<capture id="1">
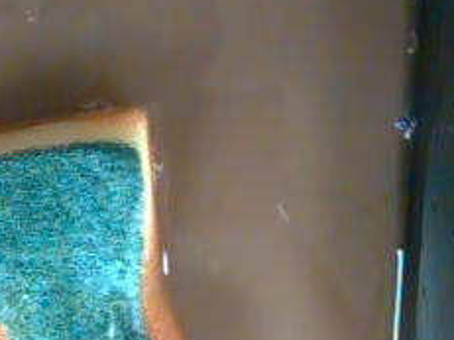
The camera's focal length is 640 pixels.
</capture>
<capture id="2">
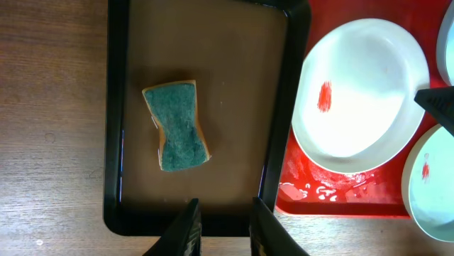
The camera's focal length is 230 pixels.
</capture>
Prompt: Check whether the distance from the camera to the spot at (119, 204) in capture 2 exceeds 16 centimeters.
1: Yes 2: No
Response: 1

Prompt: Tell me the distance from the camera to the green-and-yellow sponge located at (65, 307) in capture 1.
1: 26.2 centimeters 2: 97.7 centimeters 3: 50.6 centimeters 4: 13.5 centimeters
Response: 4

